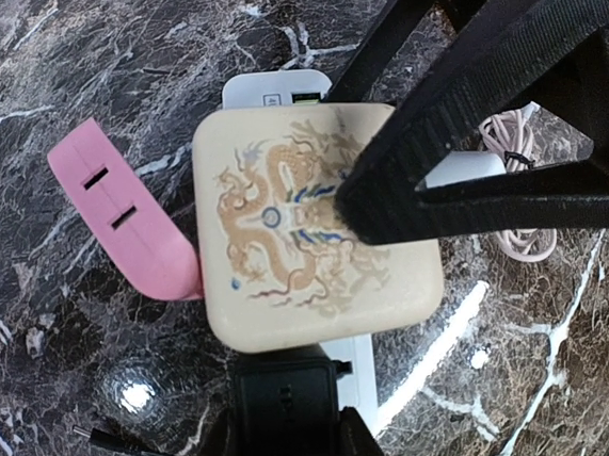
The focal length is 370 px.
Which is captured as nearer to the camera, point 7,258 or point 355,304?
point 355,304

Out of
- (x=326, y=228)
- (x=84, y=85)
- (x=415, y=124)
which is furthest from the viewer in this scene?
(x=84, y=85)

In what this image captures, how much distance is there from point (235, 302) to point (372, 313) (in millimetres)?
30

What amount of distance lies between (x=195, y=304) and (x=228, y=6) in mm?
173

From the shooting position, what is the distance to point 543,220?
0.217 feet

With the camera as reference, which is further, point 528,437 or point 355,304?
point 528,437

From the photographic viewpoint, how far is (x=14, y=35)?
0.580 ft

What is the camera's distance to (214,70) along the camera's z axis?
18.3 centimetres

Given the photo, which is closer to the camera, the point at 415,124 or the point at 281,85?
the point at 415,124

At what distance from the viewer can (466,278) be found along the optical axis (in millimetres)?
175

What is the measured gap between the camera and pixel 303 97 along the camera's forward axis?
5.99 inches

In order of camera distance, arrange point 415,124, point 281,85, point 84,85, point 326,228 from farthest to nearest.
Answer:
point 84,85 > point 281,85 > point 326,228 > point 415,124

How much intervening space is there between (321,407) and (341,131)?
67 millimetres

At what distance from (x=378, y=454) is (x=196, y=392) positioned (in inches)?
4.40

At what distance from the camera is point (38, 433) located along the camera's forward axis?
0.453 ft

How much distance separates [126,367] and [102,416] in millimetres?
31

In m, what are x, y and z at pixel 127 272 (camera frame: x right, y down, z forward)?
(-0.040, 0.010, 0.075)

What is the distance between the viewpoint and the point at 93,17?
184 mm

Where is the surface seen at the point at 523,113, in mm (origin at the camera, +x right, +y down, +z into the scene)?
(139, -72, 196)

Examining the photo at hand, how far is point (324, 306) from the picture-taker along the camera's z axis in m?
0.077

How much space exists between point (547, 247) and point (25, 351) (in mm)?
297

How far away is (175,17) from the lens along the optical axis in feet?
0.615

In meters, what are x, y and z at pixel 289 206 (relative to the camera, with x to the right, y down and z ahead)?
(-0.003, -0.005, 0.079)
